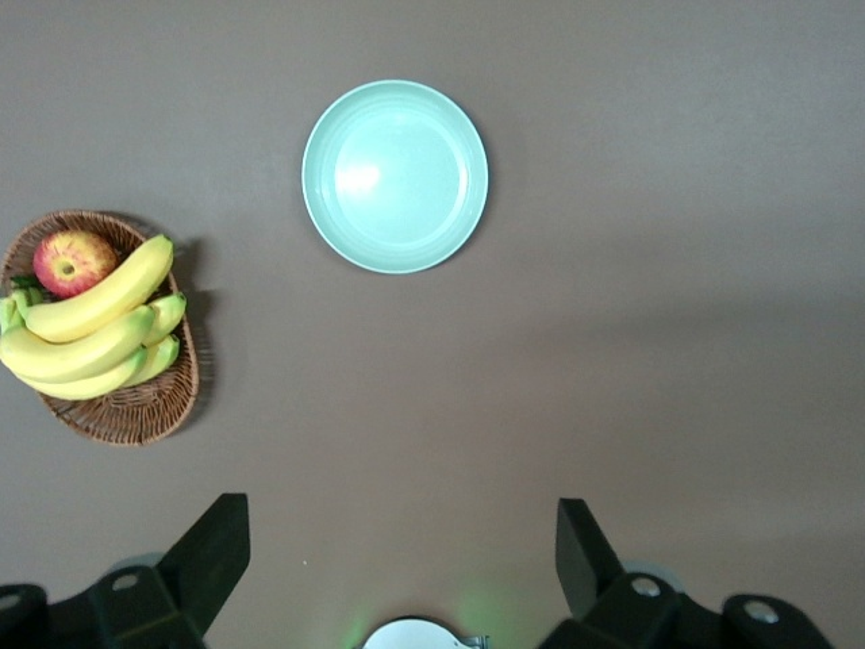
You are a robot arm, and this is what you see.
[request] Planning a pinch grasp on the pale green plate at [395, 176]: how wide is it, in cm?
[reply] 20 cm
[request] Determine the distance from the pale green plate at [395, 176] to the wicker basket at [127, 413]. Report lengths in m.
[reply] 0.44 m
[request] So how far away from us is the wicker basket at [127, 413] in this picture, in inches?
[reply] 25 in
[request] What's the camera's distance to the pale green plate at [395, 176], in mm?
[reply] 576 mm
